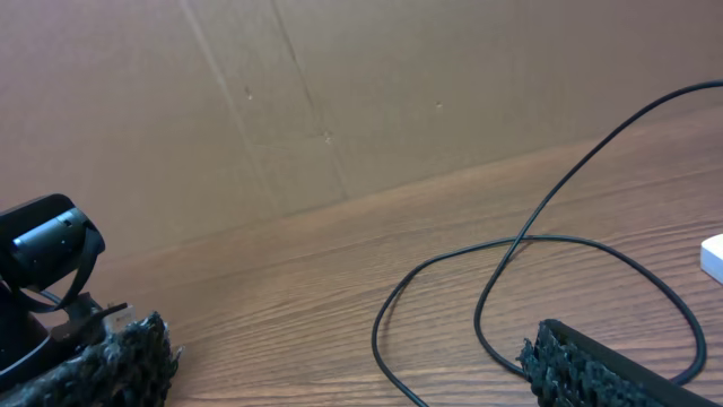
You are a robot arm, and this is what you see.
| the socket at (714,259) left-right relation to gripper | Right. |
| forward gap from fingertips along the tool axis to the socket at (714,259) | 165 mm. |
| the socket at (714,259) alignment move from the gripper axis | Right 271 mm / down 84 mm. |
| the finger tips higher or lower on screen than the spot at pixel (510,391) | Higher. |
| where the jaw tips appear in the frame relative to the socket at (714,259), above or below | Below. |
